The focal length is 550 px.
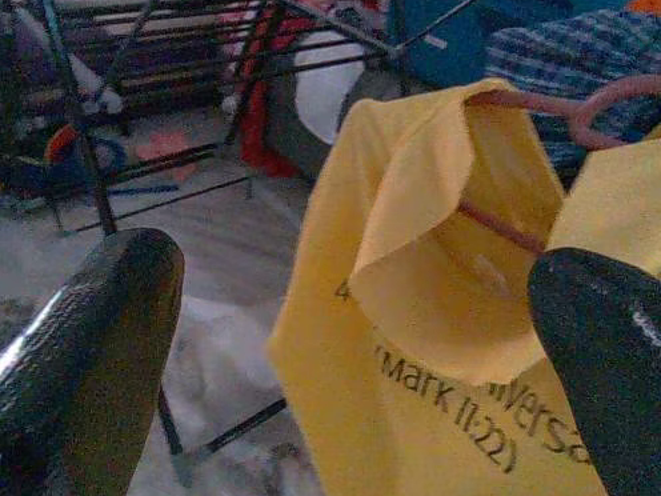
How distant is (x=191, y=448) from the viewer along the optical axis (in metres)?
0.830

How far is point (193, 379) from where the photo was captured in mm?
922

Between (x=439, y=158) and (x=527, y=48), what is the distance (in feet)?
0.643

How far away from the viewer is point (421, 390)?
0.395 metres

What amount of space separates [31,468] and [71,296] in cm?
2.3

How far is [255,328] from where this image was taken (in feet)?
3.372

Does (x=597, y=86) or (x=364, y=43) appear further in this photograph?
(x=364, y=43)

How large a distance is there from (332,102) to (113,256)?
105.6cm

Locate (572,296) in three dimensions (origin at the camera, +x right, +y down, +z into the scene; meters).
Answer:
(0.038, 0.008, 0.086)

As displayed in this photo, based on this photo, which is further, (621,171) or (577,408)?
(621,171)

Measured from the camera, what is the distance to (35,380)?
0.198 feet

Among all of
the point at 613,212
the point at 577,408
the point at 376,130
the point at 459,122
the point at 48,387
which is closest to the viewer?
the point at 48,387

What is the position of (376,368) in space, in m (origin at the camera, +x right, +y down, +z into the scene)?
(0.036, 0.095, 0.432)

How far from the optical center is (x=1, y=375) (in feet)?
0.199

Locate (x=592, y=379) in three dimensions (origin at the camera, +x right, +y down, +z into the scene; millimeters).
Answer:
(39, 20, 82)

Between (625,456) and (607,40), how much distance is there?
15.38 inches

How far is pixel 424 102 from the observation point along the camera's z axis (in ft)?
1.059

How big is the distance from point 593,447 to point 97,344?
73mm

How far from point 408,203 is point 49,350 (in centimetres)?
26.1

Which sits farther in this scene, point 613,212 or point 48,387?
point 613,212

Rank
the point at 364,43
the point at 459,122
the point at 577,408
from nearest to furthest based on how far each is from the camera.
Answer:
1. the point at 577,408
2. the point at 459,122
3. the point at 364,43

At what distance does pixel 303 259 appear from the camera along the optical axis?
0.426 meters

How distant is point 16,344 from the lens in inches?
2.55
